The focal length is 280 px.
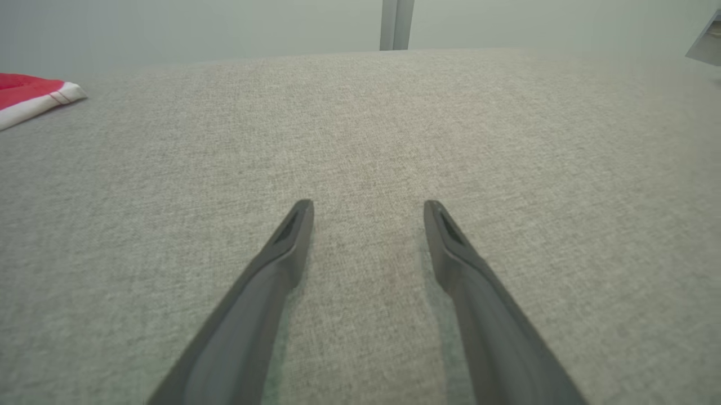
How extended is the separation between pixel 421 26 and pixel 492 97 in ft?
1.67

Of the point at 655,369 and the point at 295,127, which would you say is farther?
the point at 295,127

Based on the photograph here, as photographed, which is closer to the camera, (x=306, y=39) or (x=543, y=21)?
(x=306, y=39)

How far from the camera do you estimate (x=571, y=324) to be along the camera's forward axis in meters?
0.09

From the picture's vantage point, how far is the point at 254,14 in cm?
47.5

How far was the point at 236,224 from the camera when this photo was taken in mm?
105

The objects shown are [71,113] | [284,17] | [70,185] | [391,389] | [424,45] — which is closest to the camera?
[391,389]

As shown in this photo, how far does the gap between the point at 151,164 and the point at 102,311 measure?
7.1 cm

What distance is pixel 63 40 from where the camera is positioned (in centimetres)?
39.6

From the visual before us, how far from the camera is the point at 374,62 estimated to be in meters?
0.23

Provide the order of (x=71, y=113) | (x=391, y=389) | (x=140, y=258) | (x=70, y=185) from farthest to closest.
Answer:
(x=71, y=113) → (x=70, y=185) → (x=140, y=258) → (x=391, y=389)

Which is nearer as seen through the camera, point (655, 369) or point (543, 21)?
point (655, 369)

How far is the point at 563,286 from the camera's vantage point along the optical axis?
0.10m

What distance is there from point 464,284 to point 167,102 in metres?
0.19

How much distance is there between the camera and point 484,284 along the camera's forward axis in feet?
0.24

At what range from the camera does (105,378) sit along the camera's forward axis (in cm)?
6.9

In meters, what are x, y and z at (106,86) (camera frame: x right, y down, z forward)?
(-0.177, -0.077, 0.183)

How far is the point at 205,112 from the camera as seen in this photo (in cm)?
16.1

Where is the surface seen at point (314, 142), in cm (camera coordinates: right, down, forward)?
(-2.4, -2.8, 14.3)

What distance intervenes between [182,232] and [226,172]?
3.4 centimetres

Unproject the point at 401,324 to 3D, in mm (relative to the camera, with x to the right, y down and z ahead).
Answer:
(12, 39, 84)

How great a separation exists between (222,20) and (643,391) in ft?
2.04

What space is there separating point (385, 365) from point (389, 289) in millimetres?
22
